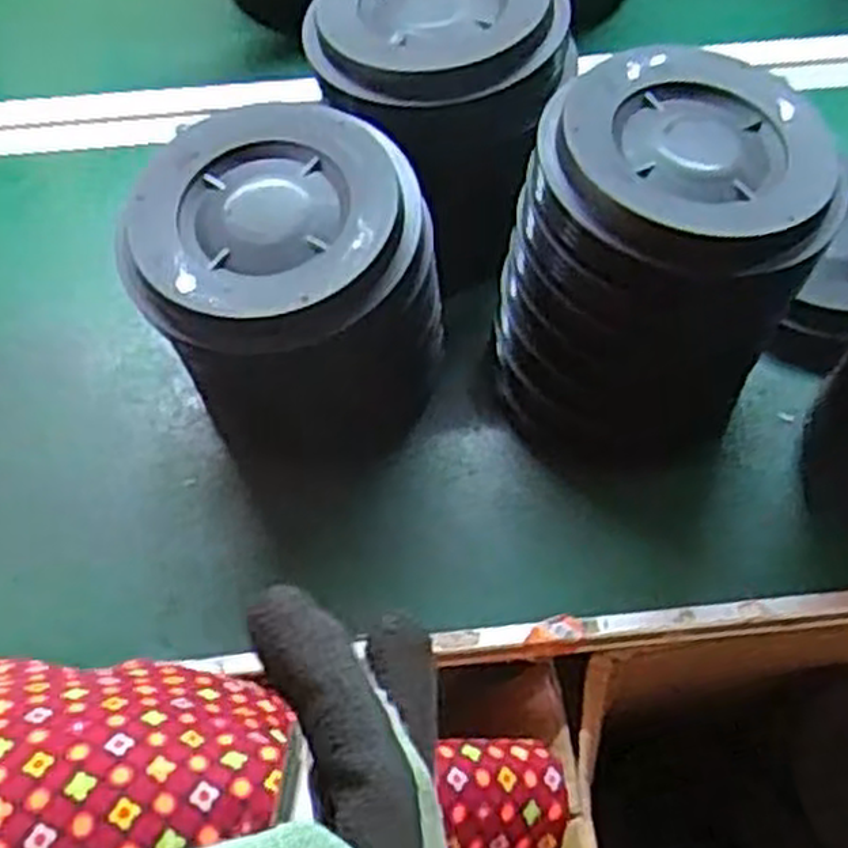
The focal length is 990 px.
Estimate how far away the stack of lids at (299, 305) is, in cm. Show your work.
Opposite edges: (274, 103), (274, 466)
Real size: about 16.2 cm
Size in the image = 466 - 103 = 363 px
Distance from the camera = focal length * real size / size in the image = 990 * 16.2 / 363 = 44.2 cm
